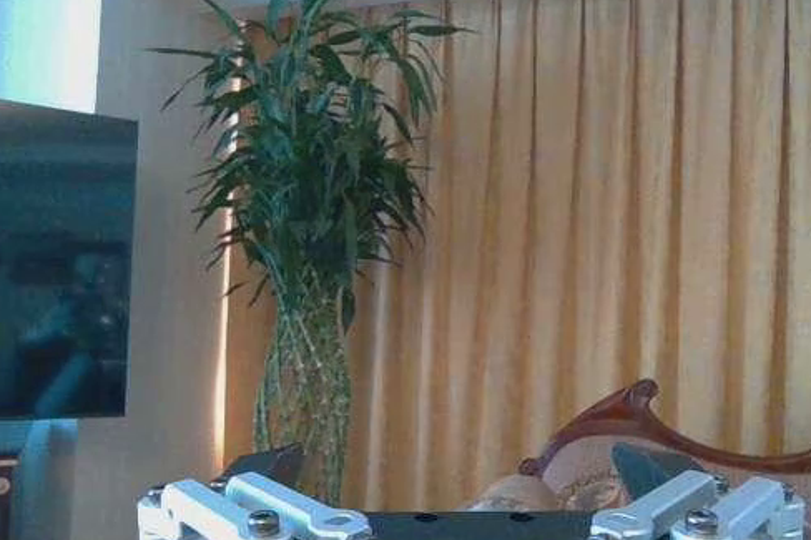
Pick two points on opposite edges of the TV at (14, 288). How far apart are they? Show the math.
Real span ≈ 92.6 cm
Edges: (14, 103), (14, 417)
Span in the image = 417 - 103 = 314 px
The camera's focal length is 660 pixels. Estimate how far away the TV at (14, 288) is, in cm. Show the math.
Depth = focal length × real span / span in the image = 660 × 92.6 / 314 = 194.6 cm
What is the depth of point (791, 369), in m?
2.164
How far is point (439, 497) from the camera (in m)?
2.555
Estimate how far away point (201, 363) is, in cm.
276.4
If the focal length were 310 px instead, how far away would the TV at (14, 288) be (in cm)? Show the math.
Depth = focal length × real span / span in the image = 310 × 92.6 / 314 = 91.4 cm
